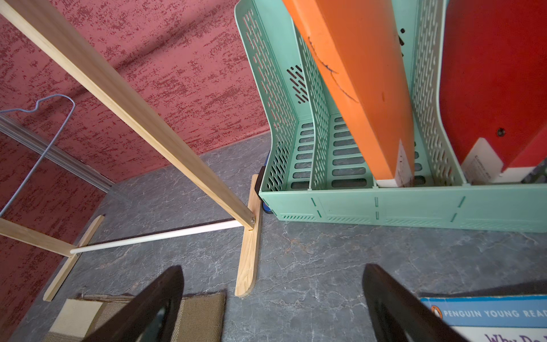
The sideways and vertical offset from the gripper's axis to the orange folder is 60 mm to the right and 111 mm up.
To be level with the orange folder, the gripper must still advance 119 mm.
